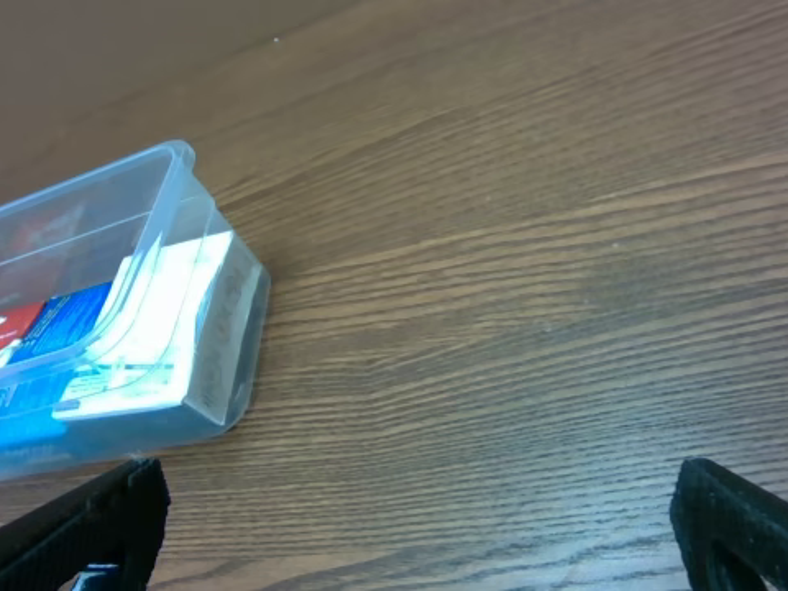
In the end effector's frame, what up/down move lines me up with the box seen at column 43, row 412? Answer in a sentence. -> In the gripper's own frame, the vertical correction needed to align with the box seen at column 43, row 412 is 0.103 meters down.
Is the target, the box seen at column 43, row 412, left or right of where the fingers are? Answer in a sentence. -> The box seen at column 43, row 412 is positioned to the gripper's left.
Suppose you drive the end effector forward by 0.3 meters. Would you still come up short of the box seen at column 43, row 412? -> nope
